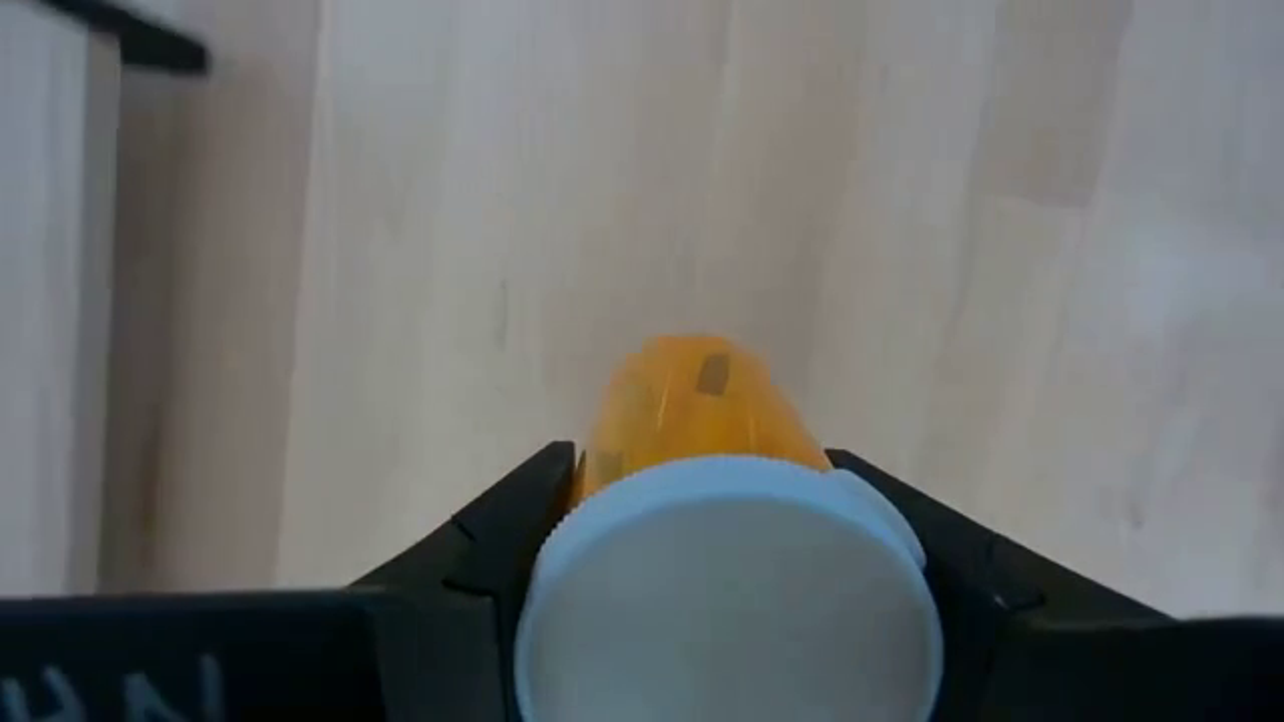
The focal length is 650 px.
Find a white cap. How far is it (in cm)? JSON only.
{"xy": [729, 598], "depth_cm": 6.1}
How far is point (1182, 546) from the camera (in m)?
0.255
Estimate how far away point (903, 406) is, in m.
0.246
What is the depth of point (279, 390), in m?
0.239
